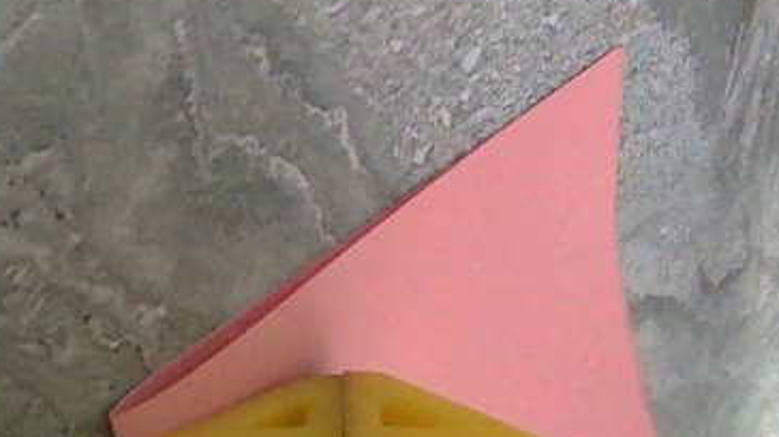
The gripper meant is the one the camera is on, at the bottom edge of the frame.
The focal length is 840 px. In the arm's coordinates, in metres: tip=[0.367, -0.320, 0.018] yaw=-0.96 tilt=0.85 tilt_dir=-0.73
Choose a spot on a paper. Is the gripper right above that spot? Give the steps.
Paper: at (478, 296)
Going straight down, the gripper lands at: (316, 411)
Error right in the image ≈ 0.033 m
Error up in the image ≈ 0.001 m
Image right, in the arm's axes = (cos(yaw), sin(yaw)) = (cos(-0.96), sin(-0.96)) = (0.574, -0.819)
Image up, in the arm's axes = (-sin(yaw), cos(yaw)) = (0.819, 0.574)
Move = error right × image right + error up × image up = 0.033 × (0.574, -0.819) + 0.001 × (0.819, 0.574) = (0.020, -0.026) m
Goal = tip + move = (0.367, -0.320) + (0.020, -0.026) = (0.387, -0.346) m
Length of the move = √(0.020² + (-0.026)²) = 0.033 m
Lined up (within 0.02 m)? 0.033 ≥ 0.02, so no
